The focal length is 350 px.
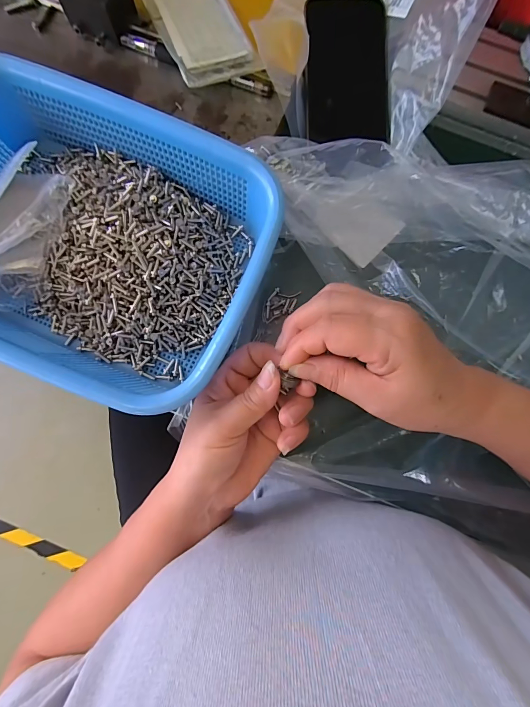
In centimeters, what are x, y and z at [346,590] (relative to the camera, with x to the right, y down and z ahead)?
(4.5, 13.0, 19.3)

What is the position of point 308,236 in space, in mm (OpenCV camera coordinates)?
(37, -99, 292)

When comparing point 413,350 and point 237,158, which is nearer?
point 413,350

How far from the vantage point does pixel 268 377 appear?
0.233m

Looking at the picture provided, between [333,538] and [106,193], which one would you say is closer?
[333,538]

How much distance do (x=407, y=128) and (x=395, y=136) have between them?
0.013 metres

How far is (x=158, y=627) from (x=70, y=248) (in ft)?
0.887

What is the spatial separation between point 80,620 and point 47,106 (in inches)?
16.30

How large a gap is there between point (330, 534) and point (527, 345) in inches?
8.90

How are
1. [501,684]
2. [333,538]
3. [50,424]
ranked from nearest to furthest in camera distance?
[501,684] < [333,538] < [50,424]

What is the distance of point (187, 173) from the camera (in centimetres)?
29.4

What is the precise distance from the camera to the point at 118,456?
545 mm

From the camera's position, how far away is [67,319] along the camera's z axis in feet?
0.968

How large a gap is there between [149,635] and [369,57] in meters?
0.490

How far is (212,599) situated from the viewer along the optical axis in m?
0.201

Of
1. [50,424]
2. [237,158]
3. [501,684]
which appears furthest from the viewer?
[50,424]

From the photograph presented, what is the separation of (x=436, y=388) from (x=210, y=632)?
18.1 cm

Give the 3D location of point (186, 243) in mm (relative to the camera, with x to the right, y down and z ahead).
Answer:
(-65, -92, 287)

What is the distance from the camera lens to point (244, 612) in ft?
0.622

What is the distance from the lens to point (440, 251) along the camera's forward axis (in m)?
0.291

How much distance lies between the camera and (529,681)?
15.0 cm

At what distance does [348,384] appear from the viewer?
0.222 meters
